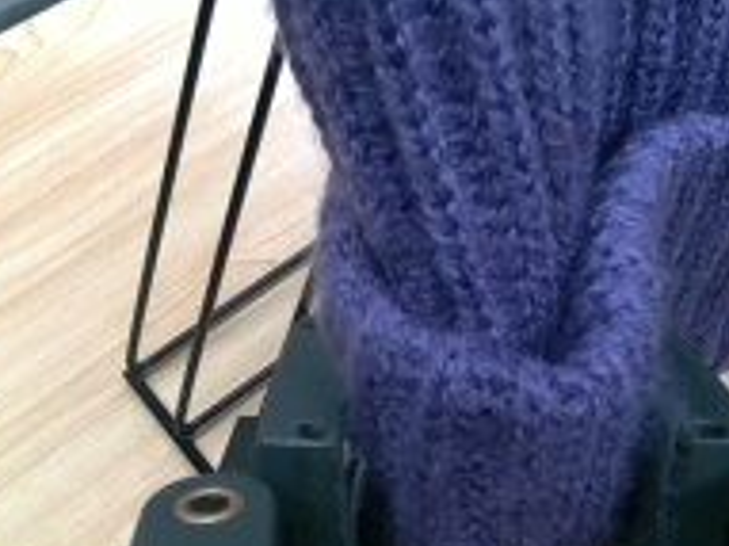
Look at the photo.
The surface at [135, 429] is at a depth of 277mm.
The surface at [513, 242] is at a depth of 66mm.
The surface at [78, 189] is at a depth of 336mm.
